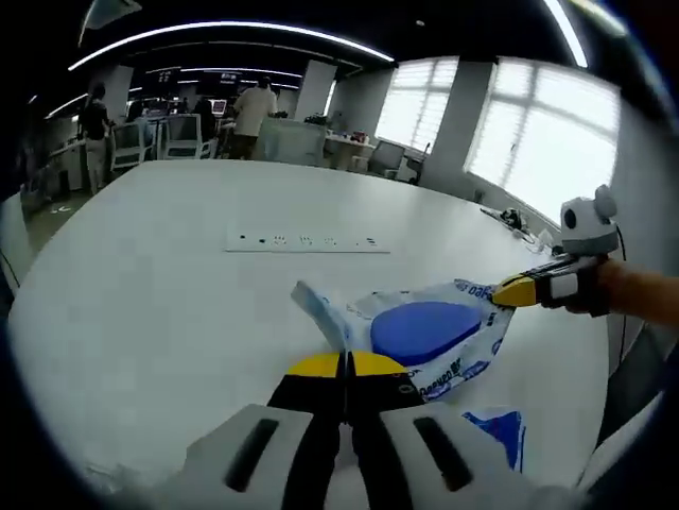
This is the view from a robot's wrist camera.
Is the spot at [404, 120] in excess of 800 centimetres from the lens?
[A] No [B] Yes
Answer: [A] No
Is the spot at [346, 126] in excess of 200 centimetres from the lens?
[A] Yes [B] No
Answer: [A] Yes
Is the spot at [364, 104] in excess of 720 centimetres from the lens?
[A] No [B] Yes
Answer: [A] No
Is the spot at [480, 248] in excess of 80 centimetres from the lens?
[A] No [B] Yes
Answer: [A] No
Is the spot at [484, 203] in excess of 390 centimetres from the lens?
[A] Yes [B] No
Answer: [B] No
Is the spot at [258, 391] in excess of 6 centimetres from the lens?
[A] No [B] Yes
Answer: [B] Yes
